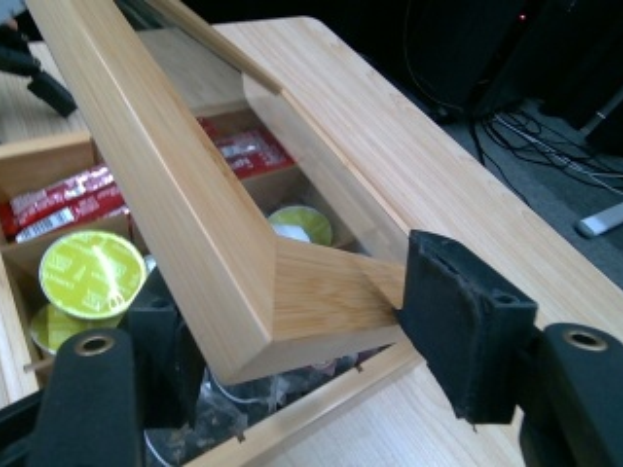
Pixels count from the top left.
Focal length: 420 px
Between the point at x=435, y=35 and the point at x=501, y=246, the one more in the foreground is the point at x=501, y=246.
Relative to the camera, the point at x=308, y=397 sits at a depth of 0.20 m.
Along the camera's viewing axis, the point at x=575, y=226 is 1.57 m out.
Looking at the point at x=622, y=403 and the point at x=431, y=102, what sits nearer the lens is the point at x=622, y=403.
